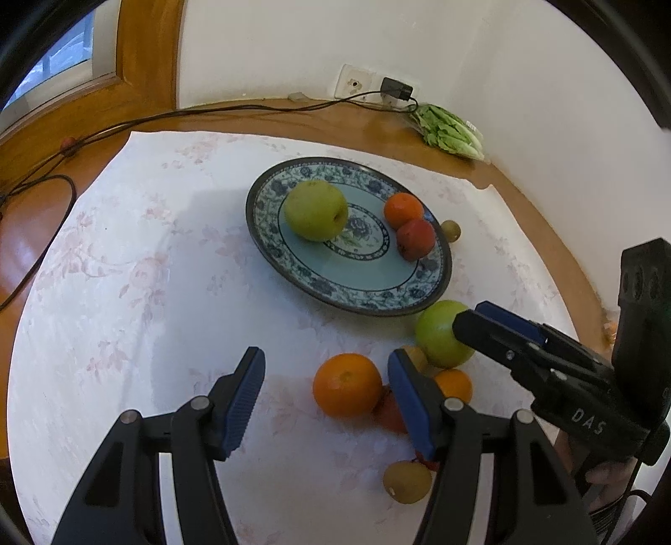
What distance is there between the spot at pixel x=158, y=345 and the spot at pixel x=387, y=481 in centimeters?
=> 14.6 centimetres
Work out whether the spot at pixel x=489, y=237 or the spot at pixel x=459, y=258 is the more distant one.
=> the spot at pixel x=489, y=237
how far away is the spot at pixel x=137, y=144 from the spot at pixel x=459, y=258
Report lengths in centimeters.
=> 40.3 centimetres
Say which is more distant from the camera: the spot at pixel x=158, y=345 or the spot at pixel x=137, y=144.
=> the spot at pixel x=137, y=144
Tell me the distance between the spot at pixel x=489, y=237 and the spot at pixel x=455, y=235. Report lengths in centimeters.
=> 9.6 centimetres
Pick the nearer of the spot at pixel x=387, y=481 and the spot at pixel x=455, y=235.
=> the spot at pixel x=387, y=481
